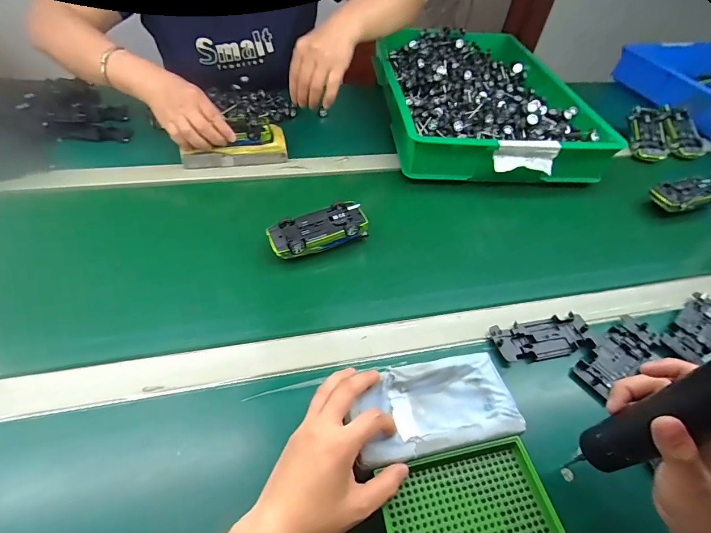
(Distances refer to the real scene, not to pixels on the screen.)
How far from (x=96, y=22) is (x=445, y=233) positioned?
68.8 cm

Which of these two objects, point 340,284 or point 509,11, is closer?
point 340,284

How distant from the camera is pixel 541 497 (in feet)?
1.017

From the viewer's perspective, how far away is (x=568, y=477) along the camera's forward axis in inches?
13.34

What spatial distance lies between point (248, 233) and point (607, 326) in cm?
57.4

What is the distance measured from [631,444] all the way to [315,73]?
0.562 m

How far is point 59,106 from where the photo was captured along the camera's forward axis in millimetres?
621

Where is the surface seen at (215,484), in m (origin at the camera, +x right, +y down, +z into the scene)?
(-0.120, 0.187, 0.317)

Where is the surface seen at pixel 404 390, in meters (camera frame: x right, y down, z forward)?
(0.048, 0.120, 0.358)

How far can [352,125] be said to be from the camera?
0.747 m

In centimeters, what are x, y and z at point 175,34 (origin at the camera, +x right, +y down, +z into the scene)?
(-33.4, -43.0, 68.5)

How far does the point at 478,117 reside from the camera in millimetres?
677

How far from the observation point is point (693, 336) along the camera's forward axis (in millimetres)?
439

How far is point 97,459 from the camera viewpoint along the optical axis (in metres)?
0.315

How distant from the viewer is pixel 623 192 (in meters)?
0.644

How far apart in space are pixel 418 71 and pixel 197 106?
449mm

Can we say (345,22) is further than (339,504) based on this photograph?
Yes

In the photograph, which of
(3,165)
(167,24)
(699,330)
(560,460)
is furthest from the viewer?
(167,24)

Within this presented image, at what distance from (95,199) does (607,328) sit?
0.738 m

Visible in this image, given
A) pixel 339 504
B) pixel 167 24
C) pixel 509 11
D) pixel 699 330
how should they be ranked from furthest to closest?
pixel 509 11 → pixel 167 24 → pixel 699 330 → pixel 339 504

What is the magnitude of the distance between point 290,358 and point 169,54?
0.669 m

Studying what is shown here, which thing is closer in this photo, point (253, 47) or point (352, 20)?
point (352, 20)

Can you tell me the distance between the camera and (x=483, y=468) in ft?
1.071
